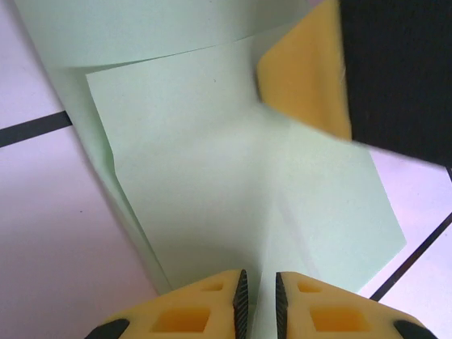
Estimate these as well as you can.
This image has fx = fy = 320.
### What's the sideways correction so the jaws line up with the paper located at (x=242, y=184) (millimetres)?
6 to the left

### how far forward must the claw go to be level with the paper located at (x=242, y=184)
(Unit: millimetres) Digits only.
21

### Say whether I should move up or down, in my camera's view, to point at the paper located at (x=242, y=184).
up

